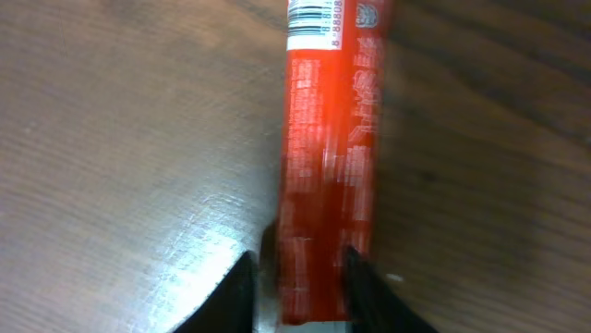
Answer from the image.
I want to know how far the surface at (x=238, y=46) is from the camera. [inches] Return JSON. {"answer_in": 4.1}
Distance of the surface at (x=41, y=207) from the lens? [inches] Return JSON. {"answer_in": 4.3}
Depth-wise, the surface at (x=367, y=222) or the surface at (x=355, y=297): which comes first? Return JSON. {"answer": "surface at (x=355, y=297)"}
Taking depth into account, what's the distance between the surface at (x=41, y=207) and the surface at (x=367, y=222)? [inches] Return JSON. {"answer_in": 4.7}
